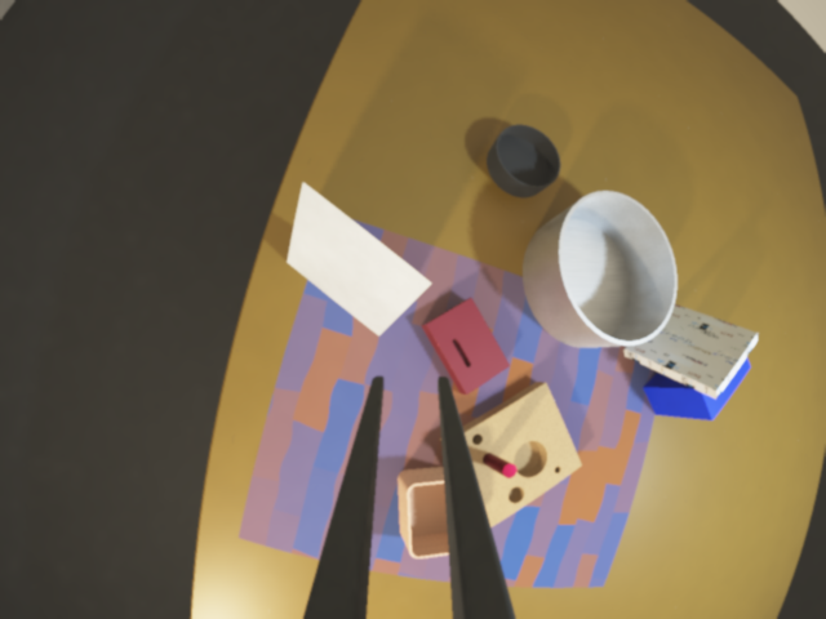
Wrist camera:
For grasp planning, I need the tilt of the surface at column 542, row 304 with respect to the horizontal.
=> 89°
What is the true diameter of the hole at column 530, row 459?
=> 35 mm
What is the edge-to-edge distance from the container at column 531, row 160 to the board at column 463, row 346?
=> 121 mm
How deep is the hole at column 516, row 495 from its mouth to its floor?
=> 11 mm
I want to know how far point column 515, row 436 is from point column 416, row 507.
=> 109 mm
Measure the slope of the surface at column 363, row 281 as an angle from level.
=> 75°
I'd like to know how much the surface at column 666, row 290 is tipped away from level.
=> 89°
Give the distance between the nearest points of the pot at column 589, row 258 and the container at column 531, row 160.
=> 30 mm
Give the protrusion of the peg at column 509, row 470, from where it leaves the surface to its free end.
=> 44 mm
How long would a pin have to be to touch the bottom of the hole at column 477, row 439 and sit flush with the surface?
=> 17 mm
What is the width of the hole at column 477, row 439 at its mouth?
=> 10 mm
